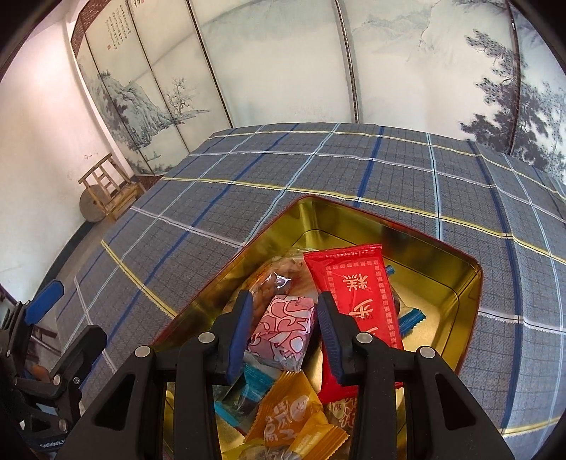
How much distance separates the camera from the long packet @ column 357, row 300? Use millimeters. Close to 135 millimeters.
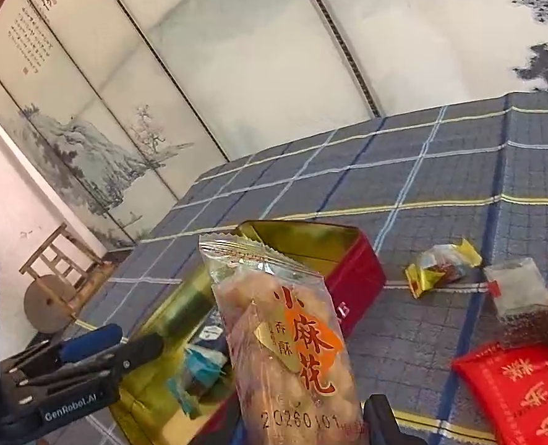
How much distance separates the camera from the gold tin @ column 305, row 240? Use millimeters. Close to 366 millimeters.
